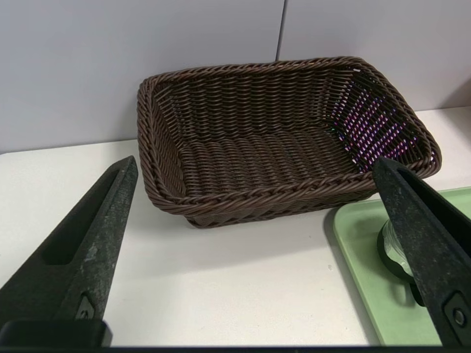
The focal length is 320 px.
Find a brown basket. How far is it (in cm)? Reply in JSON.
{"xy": [259, 195], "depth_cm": 28.0}
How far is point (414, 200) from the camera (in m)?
0.094
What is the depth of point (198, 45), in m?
0.367
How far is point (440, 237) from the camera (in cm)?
8.2
